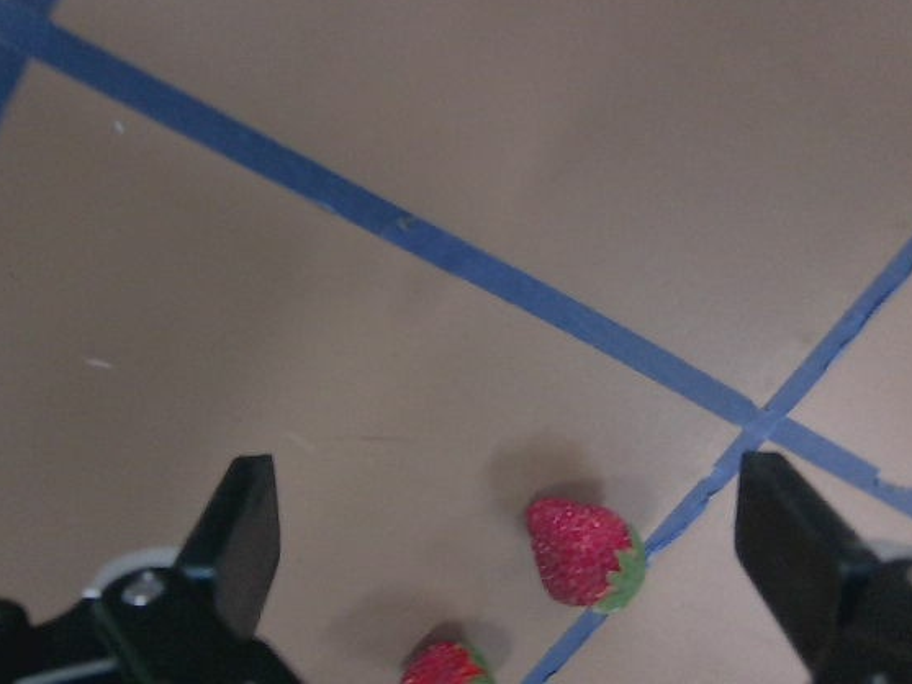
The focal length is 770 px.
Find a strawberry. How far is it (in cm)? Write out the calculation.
Position in the image: (590, 553)
Edge pixels: (532, 544), (644, 568)
Span in pixels = √((644 − 532)² + (568 − 544)²) = 115 px
True span ≈ 3.4 cm
Distance = focal length × true span ÷ span in pixels = 770 × 3.4 ÷ 115 = 22.8 cm
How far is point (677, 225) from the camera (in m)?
0.21
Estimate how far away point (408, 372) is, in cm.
21.9
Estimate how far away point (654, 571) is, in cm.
26.6
